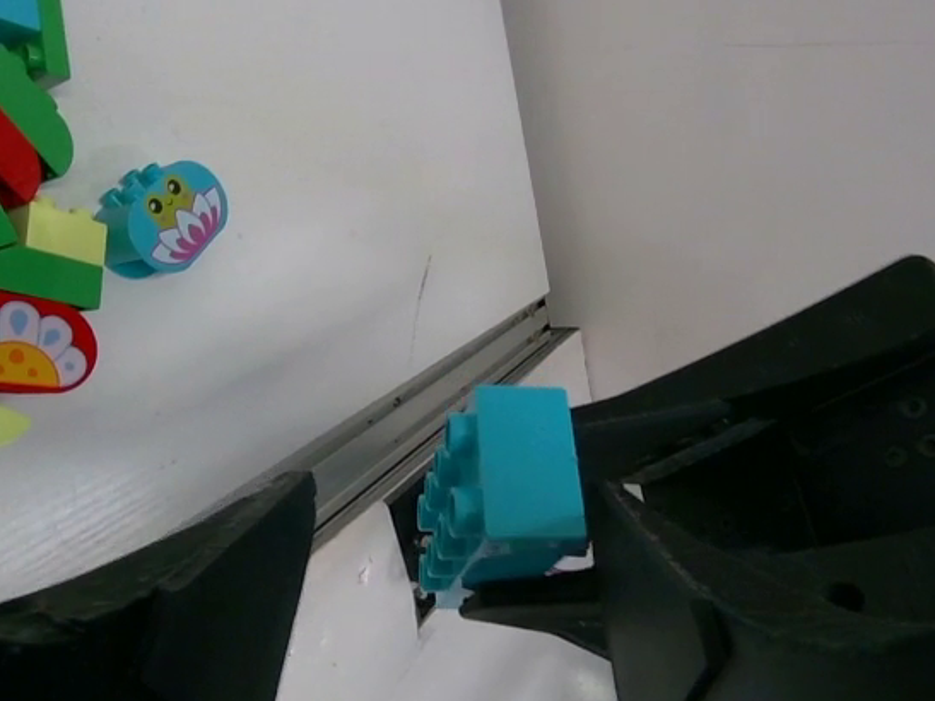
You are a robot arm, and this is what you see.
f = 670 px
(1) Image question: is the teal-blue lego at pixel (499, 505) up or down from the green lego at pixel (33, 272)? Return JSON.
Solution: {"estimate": "down"}
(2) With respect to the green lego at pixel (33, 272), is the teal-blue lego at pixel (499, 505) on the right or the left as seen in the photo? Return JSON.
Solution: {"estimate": "right"}
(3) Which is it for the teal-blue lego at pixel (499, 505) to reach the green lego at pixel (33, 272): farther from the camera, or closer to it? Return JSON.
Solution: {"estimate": "farther"}
